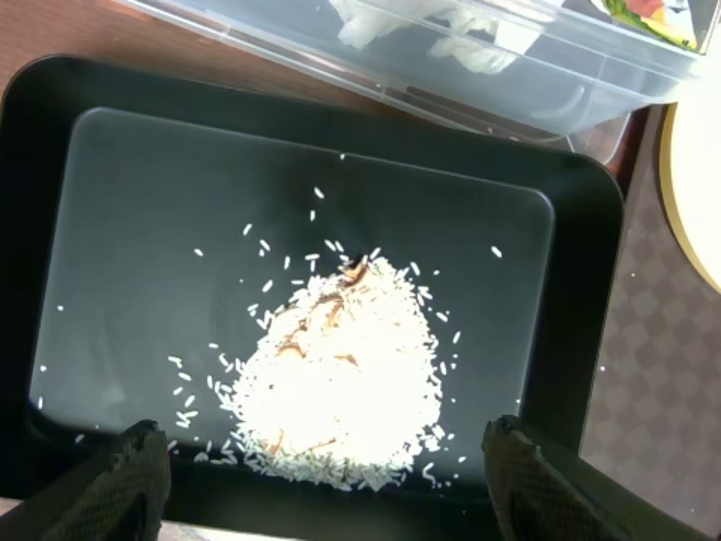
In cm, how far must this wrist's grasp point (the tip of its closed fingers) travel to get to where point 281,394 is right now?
15.3

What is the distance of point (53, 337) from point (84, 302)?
23 millimetres

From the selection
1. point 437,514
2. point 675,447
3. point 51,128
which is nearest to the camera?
point 51,128

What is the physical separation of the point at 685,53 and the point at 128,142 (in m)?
0.226

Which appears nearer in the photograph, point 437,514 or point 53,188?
point 53,188

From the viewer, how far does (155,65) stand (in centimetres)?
23.3

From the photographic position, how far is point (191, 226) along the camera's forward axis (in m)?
0.236

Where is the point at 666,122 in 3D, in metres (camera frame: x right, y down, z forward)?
(0.155, -0.075, 0.260)

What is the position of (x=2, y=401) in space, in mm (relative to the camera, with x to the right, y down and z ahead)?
(-166, 61, 212)

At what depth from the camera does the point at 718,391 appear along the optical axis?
0.277 metres

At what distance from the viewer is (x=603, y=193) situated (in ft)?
0.757

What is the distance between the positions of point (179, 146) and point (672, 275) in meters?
0.265

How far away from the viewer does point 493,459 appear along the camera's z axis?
0.095 metres

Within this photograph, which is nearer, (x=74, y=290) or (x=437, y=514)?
(x=74, y=290)

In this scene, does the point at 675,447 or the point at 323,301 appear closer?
the point at 323,301

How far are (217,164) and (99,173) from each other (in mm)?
57

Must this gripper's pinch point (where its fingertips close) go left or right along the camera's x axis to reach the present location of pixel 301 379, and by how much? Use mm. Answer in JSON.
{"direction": "left", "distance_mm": 22}

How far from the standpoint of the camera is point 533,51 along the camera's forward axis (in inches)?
6.98

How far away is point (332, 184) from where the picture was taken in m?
0.245

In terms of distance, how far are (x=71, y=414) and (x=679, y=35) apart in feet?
0.963

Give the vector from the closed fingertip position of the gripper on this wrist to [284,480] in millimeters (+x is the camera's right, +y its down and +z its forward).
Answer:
(-30, 72, 148)

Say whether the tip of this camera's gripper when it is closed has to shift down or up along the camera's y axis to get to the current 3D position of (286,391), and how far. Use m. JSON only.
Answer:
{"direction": "down", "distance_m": 0.027}

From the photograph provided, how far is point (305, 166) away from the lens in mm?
243

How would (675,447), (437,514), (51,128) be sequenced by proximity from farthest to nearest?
(675,447) > (437,514) > (51,128)

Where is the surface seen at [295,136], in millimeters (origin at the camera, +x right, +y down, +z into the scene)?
(-32, -66, 237)

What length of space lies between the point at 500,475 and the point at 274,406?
0.169m

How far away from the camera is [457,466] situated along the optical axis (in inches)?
10.17
